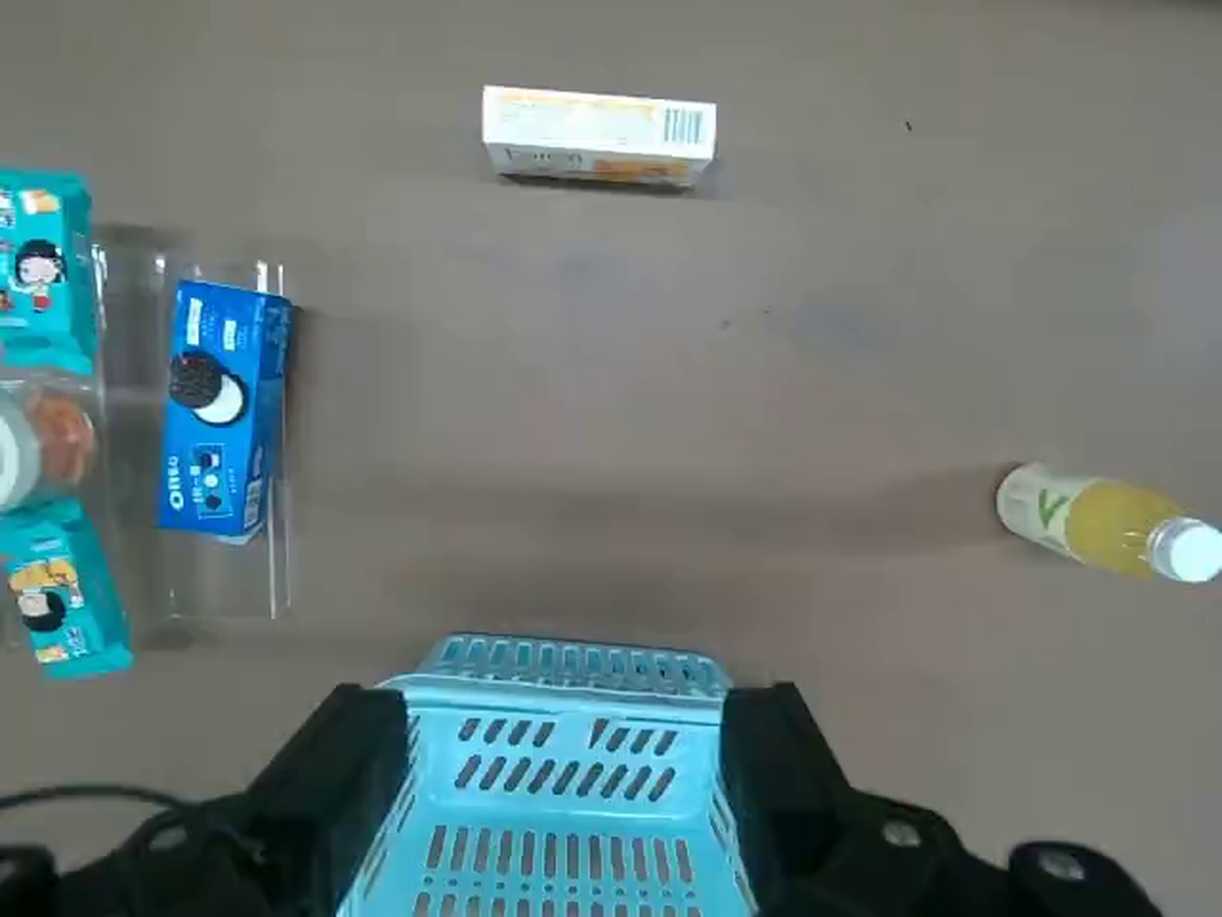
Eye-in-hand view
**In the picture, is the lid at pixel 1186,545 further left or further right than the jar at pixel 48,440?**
Right

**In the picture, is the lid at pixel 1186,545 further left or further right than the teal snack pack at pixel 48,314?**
Right

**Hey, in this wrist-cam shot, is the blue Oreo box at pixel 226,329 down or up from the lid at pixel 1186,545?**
Up

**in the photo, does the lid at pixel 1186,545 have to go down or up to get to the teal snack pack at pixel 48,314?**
Up

